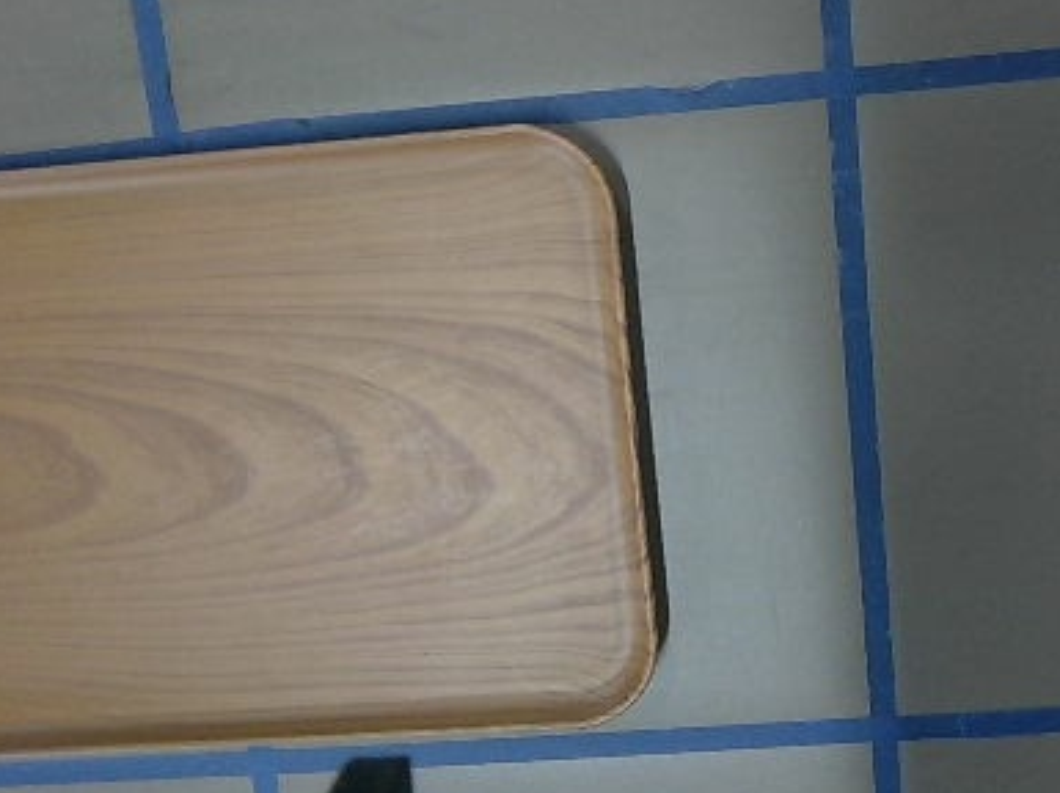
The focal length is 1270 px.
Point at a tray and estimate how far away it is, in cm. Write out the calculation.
Position in the image: (221, 444)
Edges: (203, 154), (253, 736)
Apparent size = √((253 - 203)² + (736 - 154)²) = 584 px
Real size ≈ 22.6 cm
Depth = focal length × real size / apparent size = 1270 × 22.6 / 584 = 49.1 cm
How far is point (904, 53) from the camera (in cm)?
44.0
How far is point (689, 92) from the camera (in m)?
0.447
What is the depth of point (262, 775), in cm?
50.1
